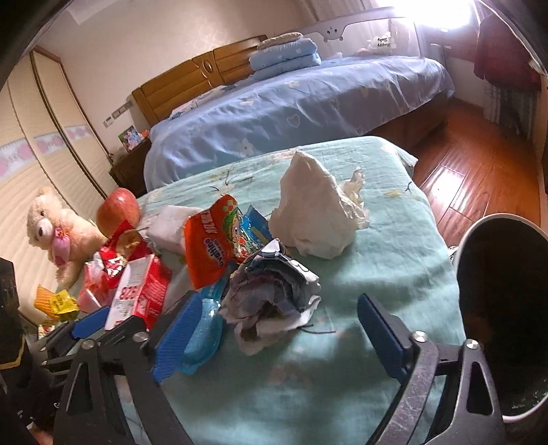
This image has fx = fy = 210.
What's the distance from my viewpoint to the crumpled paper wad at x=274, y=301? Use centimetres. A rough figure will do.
10 centimetres

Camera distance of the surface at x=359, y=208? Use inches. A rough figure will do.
5 inches

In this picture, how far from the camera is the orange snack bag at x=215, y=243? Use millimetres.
159 millimetres

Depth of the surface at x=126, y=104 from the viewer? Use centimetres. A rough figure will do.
150 centimetres

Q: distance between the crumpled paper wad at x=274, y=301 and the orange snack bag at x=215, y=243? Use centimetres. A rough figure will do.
8 centimetres

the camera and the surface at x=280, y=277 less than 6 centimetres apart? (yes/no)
No

